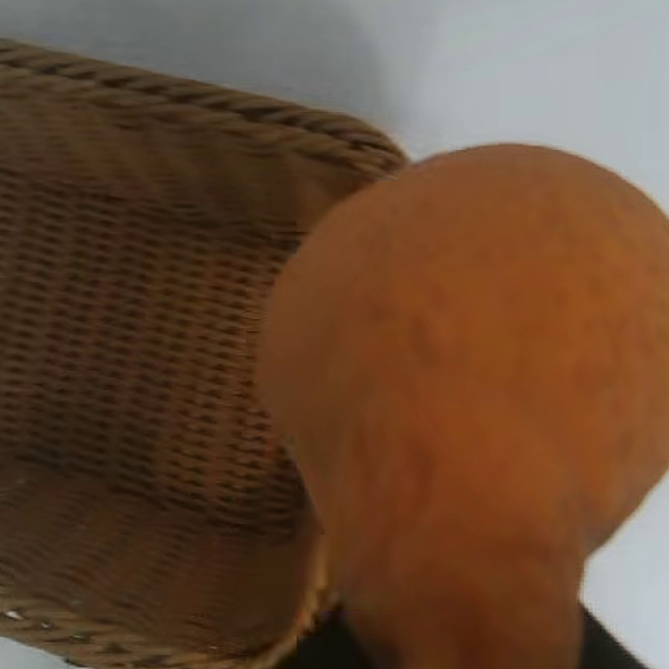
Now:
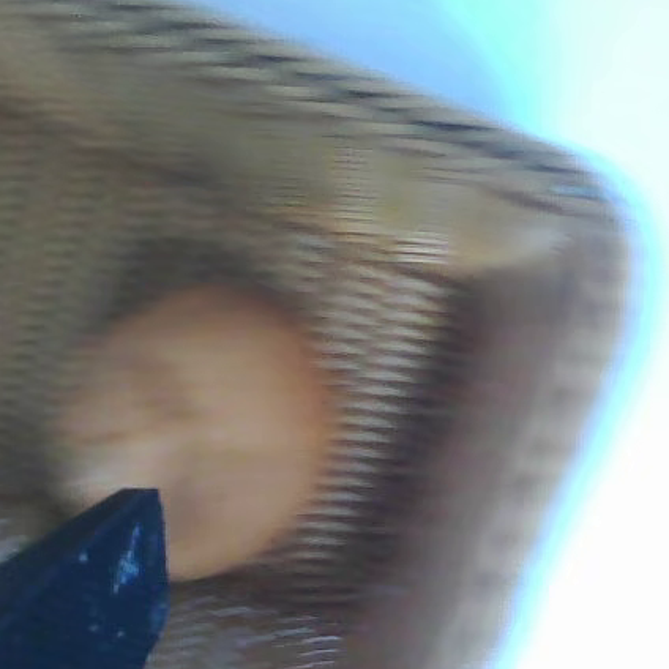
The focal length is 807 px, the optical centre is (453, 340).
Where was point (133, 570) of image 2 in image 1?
on the gripper
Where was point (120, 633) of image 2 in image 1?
on the gripper
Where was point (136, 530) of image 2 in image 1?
on the gripper
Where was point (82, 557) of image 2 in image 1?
on the gripper
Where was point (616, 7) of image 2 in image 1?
out of view
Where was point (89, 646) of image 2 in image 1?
on the gripper
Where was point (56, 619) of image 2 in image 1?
on the gripper
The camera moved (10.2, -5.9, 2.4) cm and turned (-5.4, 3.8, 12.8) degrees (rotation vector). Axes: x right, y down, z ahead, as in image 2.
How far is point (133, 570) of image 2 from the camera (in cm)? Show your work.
Match in image 1: it moves with the camera, so can't triangulate
Depth by eye ≈ 10.9 cm
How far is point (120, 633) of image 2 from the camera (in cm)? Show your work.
Match in image 1: it moves with the camera, so can't triangulate
Depth by eye ≈ 10.7 cm
